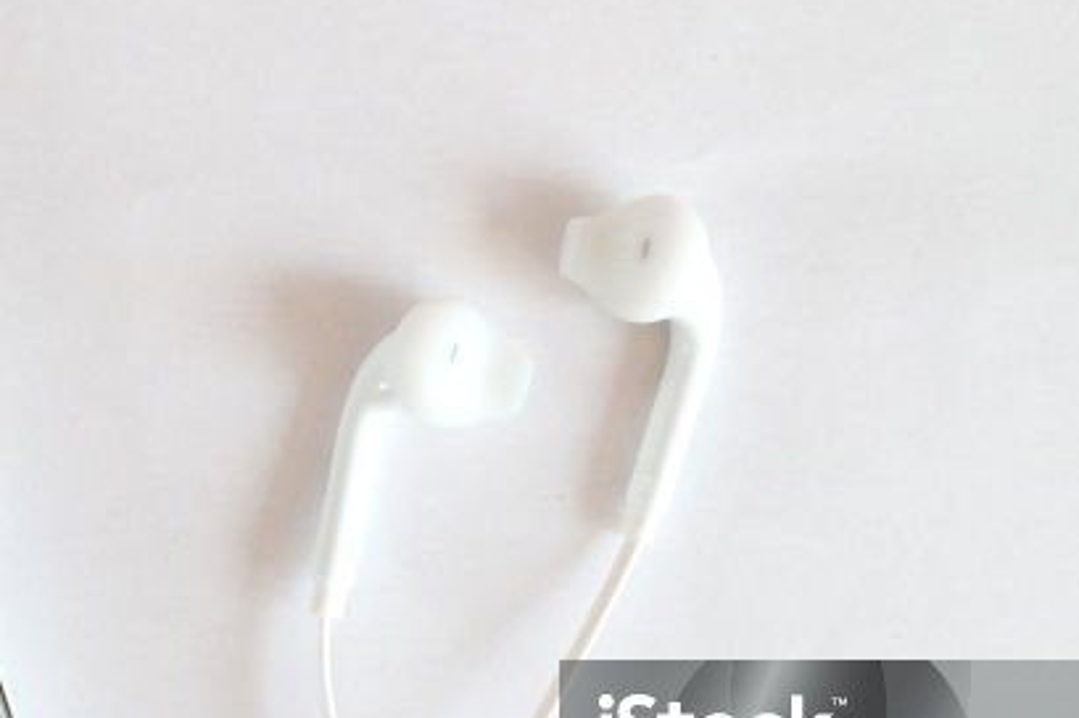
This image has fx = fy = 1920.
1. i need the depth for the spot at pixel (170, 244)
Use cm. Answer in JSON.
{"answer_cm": 25}
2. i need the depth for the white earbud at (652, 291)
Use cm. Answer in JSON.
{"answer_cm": 24}
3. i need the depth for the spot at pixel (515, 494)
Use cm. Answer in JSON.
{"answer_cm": 26}
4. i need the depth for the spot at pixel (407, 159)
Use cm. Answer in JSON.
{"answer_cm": 25}
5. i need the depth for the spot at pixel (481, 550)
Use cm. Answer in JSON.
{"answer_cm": 26}
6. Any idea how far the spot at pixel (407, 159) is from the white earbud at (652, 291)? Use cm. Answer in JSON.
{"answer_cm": 4}
